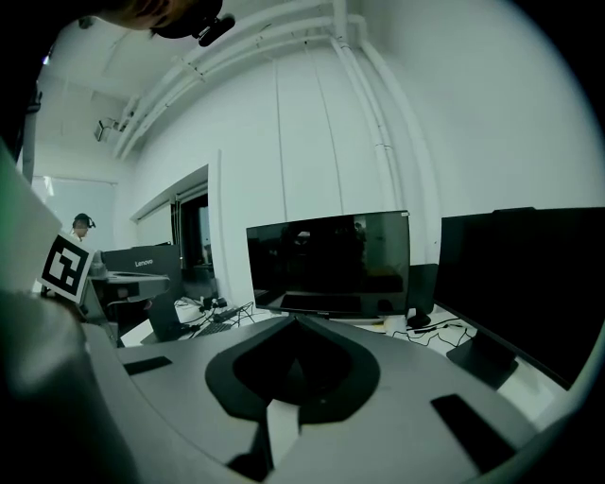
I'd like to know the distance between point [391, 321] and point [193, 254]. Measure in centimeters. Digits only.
168.6

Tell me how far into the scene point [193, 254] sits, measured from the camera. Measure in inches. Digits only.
50.1

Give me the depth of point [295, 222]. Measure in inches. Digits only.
21.1

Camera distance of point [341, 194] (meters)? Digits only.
0.683

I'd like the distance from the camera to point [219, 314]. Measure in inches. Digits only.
27.0

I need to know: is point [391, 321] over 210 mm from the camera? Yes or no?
yes

